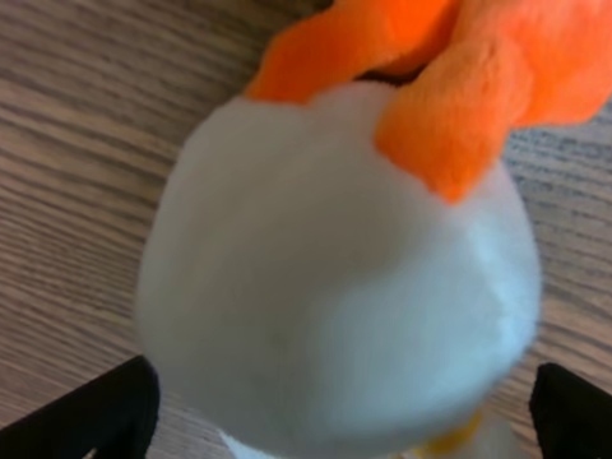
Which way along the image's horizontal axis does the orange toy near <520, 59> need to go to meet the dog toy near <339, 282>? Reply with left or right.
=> left
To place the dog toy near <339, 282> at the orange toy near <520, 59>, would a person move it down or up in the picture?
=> up
